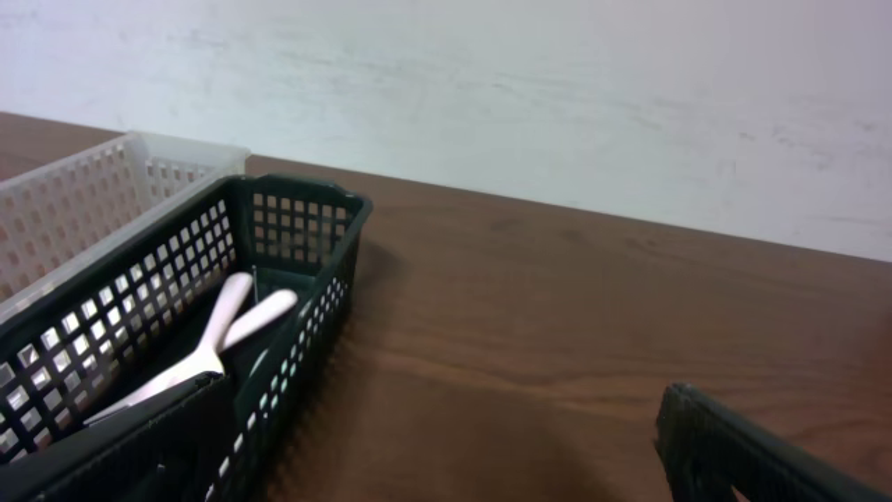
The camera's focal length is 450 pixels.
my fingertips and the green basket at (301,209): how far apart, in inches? 13.4 in.
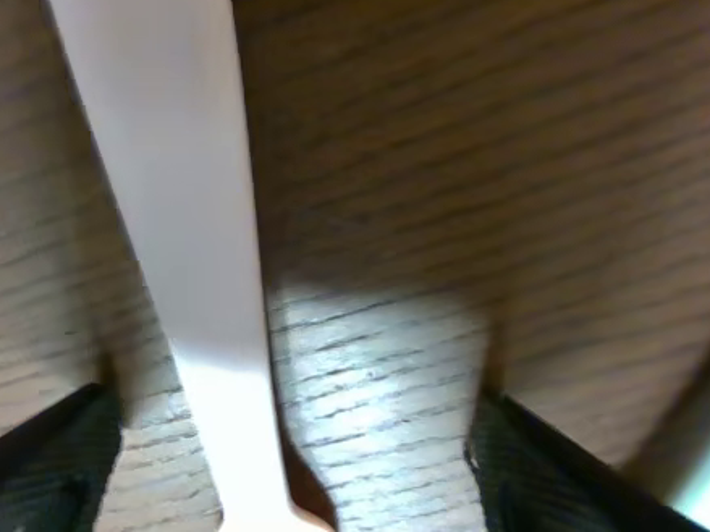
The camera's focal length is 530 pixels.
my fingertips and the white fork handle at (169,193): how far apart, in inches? 1.9 in.
